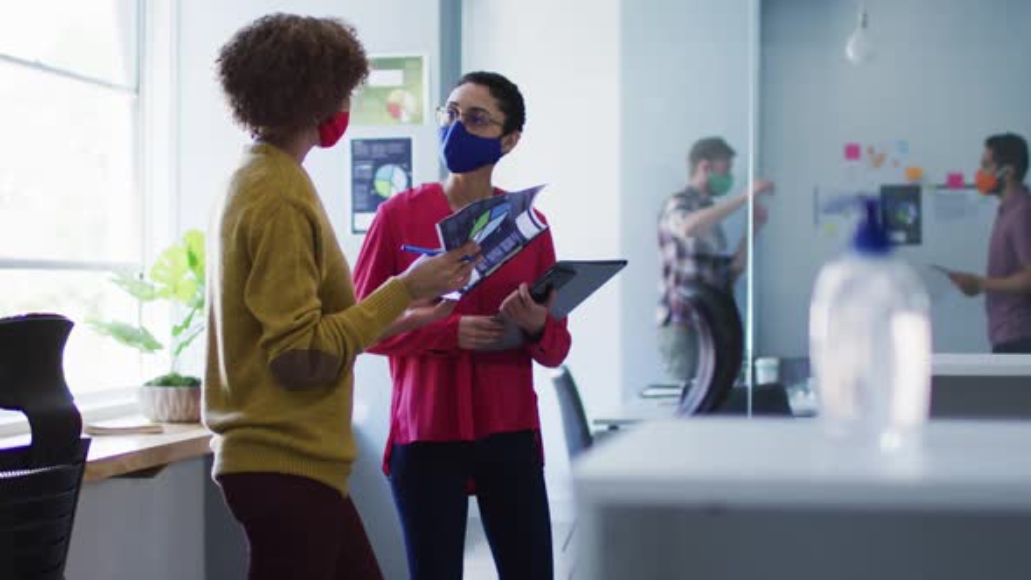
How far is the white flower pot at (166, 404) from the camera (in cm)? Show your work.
Edge pixels: (140, 404), (201, 405)
Physical size ≈ 17.8 cm
Size in pixels = √((201 − 140)² + (405 − 404)²) = 61 px
Focal length ≈ 1360 px
Depth = focal length × physical size / size in pixels = 1360 × 17.8 / 61 = 396.9 cm
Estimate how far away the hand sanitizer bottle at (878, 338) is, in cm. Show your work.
Edge pixels: (870, 195), (870, 440)
Physical size ≈ 22.4 cm
Size in pixels = 440 − 195 = 245 px
Depth = focal length × physical size / size in pixels = 1360 × 22.4 / 245 = 124.3 cm
